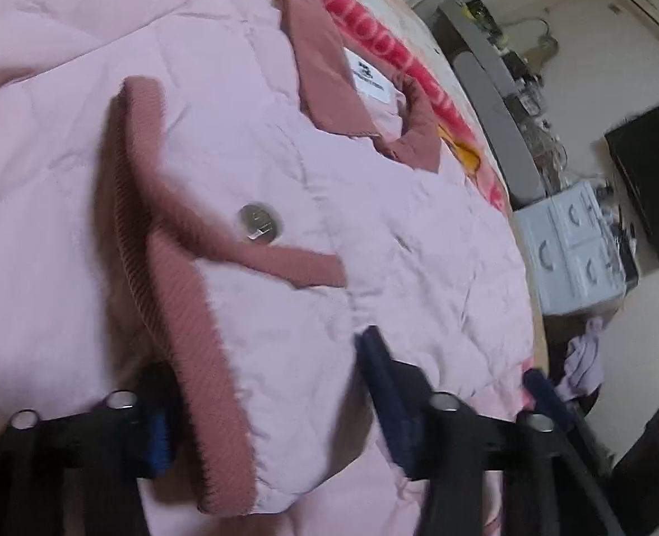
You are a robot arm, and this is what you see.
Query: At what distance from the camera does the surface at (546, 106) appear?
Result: 69.6 in
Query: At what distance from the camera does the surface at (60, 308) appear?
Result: 3.3 in
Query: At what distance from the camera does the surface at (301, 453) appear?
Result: 3.5 in
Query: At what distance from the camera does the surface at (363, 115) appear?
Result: 10.2 in
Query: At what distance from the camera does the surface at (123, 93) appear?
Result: 4.2 in
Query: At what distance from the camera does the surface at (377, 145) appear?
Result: 10.8 in
